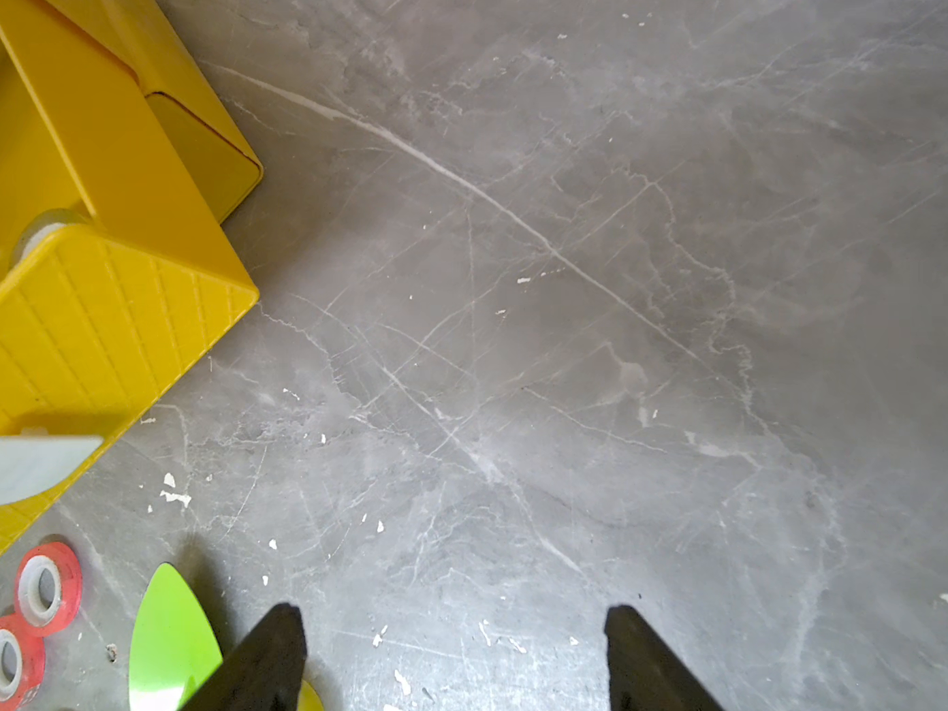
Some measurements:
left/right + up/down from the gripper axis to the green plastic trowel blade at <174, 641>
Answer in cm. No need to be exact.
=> 15 cm to the left; 15 cm down
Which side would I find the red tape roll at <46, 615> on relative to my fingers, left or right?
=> left
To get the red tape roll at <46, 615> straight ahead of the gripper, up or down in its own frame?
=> down
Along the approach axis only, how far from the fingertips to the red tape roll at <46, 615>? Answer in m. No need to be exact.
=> 0.13 m
